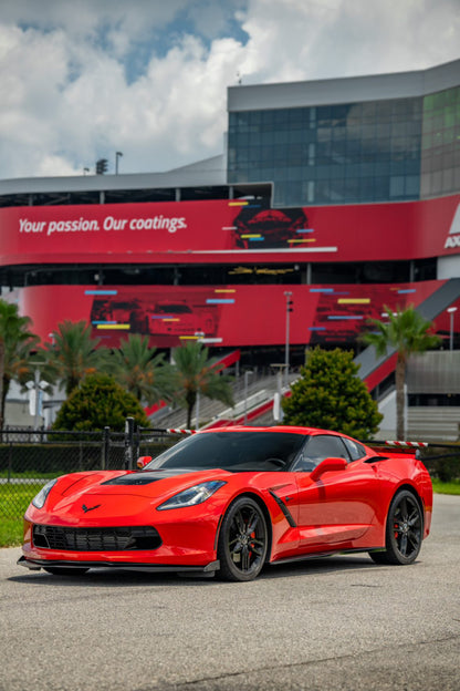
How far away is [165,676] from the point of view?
504 centimetres

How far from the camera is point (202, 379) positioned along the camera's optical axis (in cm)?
6444

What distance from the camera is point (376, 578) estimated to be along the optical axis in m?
9.33

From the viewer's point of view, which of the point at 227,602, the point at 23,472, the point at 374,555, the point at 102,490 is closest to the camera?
the point at 227,602

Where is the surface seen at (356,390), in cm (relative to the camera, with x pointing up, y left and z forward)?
(-227, -641, 5331)

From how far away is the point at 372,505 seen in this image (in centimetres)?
1027

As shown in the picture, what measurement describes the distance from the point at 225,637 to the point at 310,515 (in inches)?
139

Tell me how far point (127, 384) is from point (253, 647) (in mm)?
57021

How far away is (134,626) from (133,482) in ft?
8.82

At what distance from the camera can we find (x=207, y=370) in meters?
64.6

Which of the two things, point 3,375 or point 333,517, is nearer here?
point 333,517

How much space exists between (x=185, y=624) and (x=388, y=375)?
2802 inches

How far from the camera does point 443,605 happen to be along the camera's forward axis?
7.75m

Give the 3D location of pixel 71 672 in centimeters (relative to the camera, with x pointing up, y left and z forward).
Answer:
(-157, 76, 505)

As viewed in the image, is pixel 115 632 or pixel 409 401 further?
pixel 409 401

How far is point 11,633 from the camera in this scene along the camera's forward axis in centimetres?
607

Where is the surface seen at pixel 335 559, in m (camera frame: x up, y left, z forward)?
(-2.28, -1.13, 11.25)

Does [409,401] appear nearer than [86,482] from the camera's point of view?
No

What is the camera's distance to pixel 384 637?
20.5 feet

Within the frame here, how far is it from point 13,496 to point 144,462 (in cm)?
811

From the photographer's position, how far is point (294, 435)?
1015 centimetres

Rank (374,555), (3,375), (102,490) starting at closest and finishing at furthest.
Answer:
1. (102,490)
2. (374,555)
3. (3,375)

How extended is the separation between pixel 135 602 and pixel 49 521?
151cm
